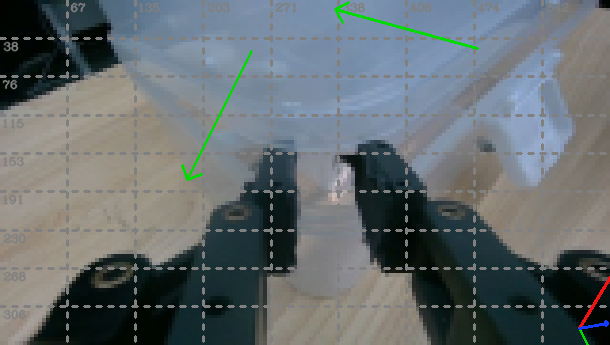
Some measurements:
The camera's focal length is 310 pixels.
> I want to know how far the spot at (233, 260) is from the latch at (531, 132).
About 21.0 cm.
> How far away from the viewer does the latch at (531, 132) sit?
It's roughly 19.5 cm from the lens.
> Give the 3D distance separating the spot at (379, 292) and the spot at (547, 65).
approx 16.9 cm
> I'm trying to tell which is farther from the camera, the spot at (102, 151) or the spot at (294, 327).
The farther one is the spot at (102, 151).
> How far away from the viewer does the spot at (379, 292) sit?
It's roughly 19.5 cm from the lens.
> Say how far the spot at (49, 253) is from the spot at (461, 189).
Approximately 30.7 cm.
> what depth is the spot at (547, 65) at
Its depth is about 18.1 cm.
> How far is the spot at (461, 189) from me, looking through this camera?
24.6 cm from the camera.
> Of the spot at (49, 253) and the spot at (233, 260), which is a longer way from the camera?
It would be the spot at (49, 253).
